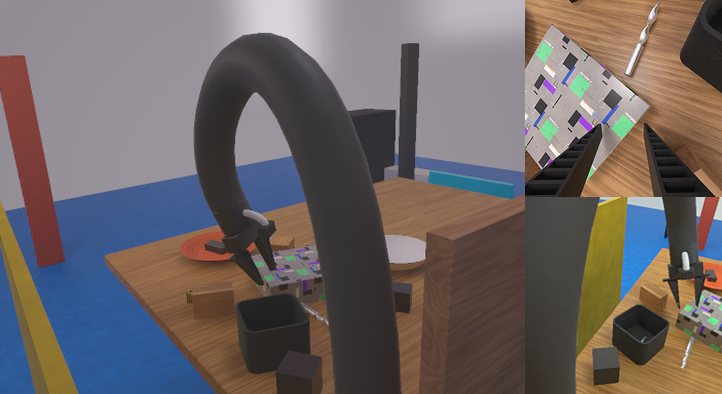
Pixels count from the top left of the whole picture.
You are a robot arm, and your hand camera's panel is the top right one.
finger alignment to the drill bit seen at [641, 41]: 26 mm right / 103 mm up
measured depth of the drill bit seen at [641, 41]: 159 mm
